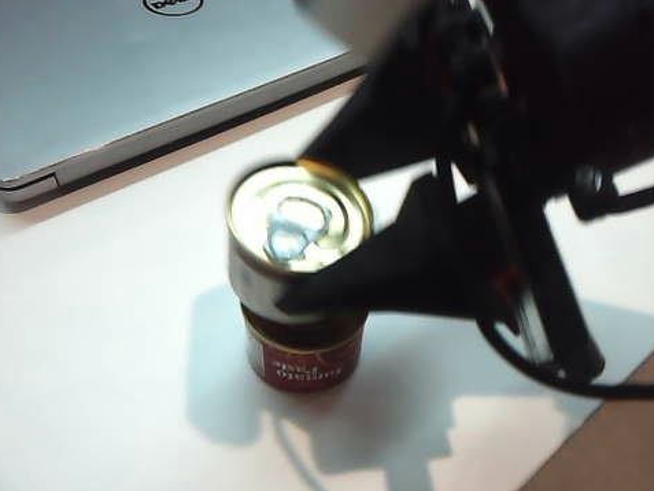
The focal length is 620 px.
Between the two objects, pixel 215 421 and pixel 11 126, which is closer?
pixel 215 421

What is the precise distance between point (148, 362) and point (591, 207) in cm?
19.1

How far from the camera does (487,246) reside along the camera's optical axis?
6.79 inches

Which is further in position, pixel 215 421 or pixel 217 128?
pixel 217 128

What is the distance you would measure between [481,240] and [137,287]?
0.185m

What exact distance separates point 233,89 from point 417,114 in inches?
6.52

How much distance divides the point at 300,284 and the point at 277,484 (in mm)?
83

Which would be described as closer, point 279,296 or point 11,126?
point 279,296

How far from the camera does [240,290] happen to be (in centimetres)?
23.2

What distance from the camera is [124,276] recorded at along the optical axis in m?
0.304

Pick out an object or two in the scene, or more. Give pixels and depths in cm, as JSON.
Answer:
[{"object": "closed laptop", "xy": [109, 54], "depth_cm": 38.8}]

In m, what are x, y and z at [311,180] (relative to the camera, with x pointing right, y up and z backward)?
(-0.006, 0.024, -0.236)

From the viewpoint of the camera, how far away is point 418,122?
0.794ft

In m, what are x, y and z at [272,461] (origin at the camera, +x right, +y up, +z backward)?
(-0.022, -0.086, -0.246)

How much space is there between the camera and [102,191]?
1.120ft

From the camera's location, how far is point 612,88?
169mm

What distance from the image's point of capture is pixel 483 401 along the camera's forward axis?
0.879 feet

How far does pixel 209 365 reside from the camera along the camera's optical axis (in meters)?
0.274
